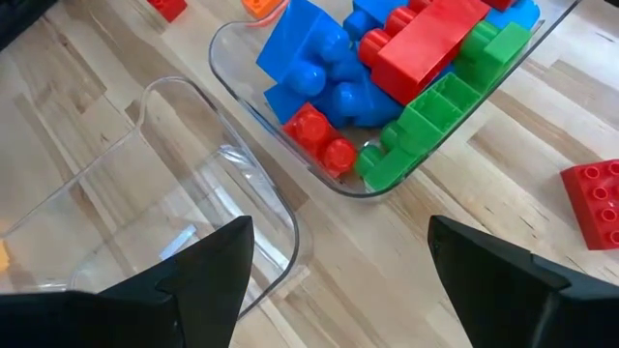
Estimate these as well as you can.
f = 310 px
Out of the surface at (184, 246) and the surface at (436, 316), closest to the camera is the surface at (436, 316).
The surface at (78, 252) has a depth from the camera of 0.327m.
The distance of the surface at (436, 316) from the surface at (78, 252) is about 0.356m.
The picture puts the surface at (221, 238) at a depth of 0.086m.
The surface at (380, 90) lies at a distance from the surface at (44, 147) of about 0.396m.
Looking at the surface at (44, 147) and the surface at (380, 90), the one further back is the surface at (44, 147).
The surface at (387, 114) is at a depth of 0.258m.
